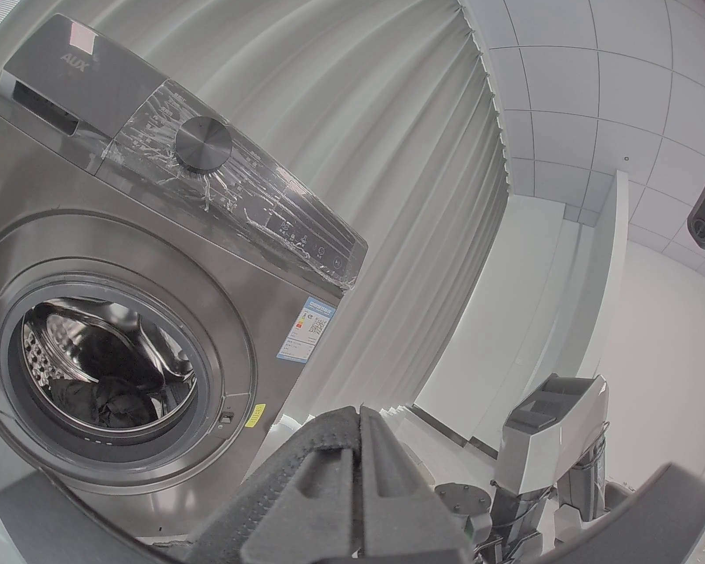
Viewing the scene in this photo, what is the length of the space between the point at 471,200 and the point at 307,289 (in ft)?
5.738

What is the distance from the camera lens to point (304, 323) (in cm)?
35.1

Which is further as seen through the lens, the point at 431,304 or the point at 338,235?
the point at 431,304

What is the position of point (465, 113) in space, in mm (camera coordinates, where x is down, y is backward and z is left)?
(-1122, -1218, -744)

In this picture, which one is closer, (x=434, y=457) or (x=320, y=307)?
(x=320, y=307)

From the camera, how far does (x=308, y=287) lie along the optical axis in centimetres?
33.4

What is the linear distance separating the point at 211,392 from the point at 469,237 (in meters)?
2.008

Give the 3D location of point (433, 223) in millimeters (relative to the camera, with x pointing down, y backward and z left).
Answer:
(-354, -1305, -480)

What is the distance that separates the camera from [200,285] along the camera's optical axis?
0.779 feet

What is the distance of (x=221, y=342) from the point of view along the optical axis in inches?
10.87

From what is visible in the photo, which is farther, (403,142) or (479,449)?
(479,449)

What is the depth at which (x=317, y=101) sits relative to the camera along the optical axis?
0.652 metres

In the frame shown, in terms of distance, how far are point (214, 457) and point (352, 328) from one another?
2.832 ft

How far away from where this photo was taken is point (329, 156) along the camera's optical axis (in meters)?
0.716

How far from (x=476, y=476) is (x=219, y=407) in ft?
6.605

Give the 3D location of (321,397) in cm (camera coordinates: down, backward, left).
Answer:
(63.0, -114.9, 16.6)

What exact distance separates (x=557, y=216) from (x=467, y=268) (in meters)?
1.460

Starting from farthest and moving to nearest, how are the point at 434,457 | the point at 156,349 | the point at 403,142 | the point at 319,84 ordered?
the point at 434,457
the point at 403,142
the point at 319,84
the point at 156,349

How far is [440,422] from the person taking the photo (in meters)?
2.057

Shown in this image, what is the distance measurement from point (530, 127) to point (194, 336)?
2.681 m

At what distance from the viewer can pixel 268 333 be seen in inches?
12.32

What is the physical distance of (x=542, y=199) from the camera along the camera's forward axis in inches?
86.67

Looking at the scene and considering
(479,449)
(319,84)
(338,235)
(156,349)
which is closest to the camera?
(338,235)
